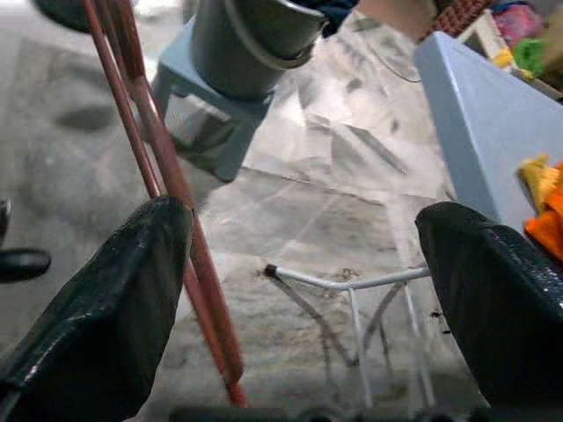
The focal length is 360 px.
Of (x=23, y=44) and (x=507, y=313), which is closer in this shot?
(x=507, y=313)

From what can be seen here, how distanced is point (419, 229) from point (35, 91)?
3.703 ft

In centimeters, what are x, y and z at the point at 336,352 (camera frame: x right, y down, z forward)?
(15.6, 41.0, 100.4)

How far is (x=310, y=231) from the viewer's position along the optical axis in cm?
115.0

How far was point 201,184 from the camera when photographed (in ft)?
3.419

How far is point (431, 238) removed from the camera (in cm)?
9.5

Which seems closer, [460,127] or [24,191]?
[460,127]

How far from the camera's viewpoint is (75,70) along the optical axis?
1021mm

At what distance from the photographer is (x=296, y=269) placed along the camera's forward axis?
41.77 inches

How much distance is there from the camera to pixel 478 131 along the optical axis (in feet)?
1.387

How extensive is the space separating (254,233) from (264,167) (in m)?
0.247

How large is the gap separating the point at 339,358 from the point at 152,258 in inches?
40.86

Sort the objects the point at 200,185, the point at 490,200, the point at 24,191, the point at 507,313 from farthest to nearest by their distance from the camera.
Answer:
1. the point at 200,185
2. the point at 24,191
3. the point at 490,200
4. the point at 507,313

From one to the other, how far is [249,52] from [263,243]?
1.721 feet

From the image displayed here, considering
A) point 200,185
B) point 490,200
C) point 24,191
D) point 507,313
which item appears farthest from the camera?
point 200,185

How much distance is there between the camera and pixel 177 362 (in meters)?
0.818

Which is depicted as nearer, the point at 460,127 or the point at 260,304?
the point at 460,127

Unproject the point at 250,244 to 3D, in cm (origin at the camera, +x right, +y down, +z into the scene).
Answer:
(-8.9, 10.8, 102.4)

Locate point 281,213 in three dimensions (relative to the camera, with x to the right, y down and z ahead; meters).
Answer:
(0.002, 0.018, 1.128)

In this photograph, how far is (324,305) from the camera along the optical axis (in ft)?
3.451

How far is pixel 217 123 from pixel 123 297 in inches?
45.97

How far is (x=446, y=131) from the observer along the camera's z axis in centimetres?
43.4

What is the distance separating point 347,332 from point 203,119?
0.802 metres
